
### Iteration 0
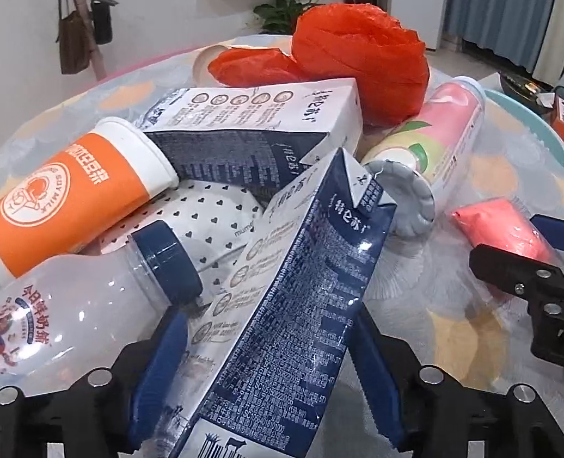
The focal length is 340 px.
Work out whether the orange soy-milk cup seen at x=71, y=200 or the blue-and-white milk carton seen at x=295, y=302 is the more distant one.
orange soy-milk cup

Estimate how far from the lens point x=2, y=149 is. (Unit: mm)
230


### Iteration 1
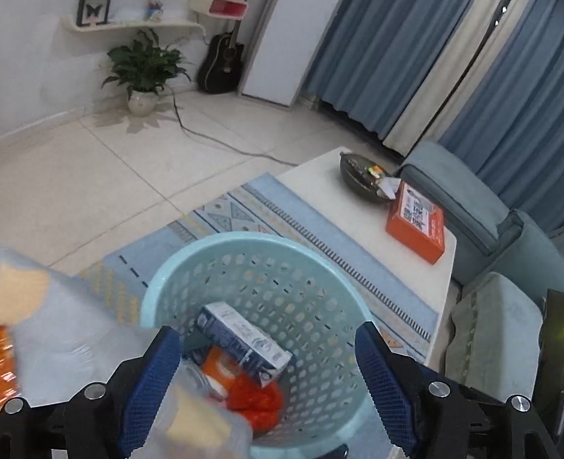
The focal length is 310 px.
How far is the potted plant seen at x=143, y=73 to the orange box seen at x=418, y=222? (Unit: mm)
1554

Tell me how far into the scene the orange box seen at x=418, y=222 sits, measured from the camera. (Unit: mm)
986


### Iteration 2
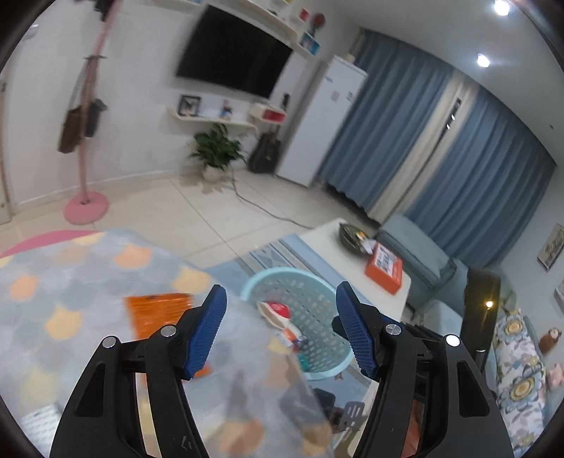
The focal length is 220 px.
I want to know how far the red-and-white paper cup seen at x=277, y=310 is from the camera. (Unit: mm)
512

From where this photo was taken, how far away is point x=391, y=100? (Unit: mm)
2055

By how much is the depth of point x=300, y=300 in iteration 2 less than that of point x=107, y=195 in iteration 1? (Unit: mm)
611

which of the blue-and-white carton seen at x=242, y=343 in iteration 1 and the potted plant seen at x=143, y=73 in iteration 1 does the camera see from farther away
potted plant

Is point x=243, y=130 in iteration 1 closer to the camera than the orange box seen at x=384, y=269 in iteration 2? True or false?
False

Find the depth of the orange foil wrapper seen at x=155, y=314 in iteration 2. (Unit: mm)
204

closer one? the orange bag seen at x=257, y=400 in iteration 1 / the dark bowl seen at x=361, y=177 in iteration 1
orange bag

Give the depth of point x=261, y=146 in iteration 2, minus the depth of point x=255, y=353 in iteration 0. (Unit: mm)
2273

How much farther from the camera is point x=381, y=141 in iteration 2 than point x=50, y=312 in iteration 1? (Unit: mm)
2151

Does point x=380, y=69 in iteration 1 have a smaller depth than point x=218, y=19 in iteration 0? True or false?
False

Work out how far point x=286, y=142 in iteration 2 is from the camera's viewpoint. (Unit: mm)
2609

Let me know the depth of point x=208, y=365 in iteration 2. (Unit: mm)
199

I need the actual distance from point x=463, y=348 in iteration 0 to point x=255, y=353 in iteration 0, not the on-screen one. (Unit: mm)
118

